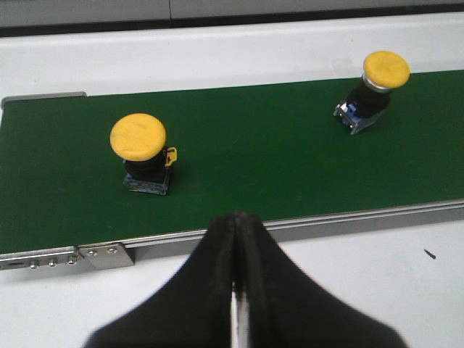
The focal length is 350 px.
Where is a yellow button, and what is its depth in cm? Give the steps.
Location: (138, 137)
Edges: (110, 137), (166, 137)
Apparent size = 166 - 110 = 56 px
Physical size ~ 3.7 cm
Distance = focal length * physical size / apparent size = 350 * 3.7 / 56 = 23.1 cm
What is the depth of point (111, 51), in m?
0.466
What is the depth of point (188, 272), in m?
0.080
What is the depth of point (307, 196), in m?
0.311
